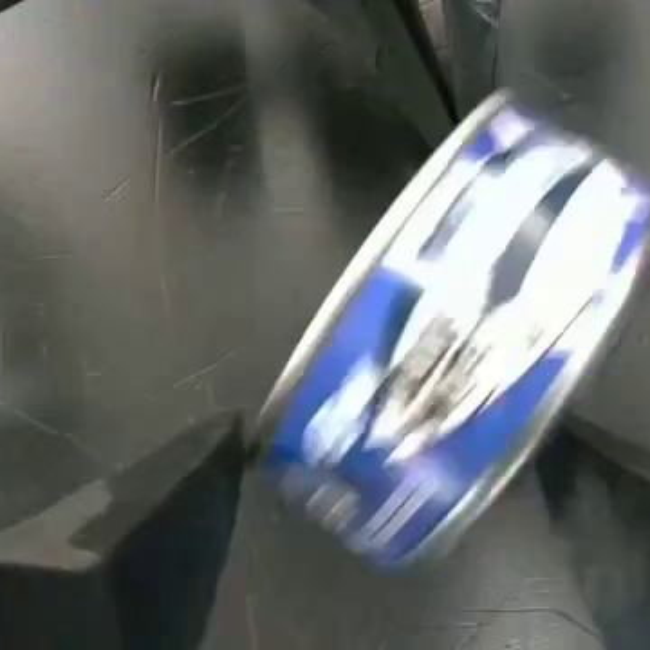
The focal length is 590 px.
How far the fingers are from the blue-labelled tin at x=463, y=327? 3.8 cm
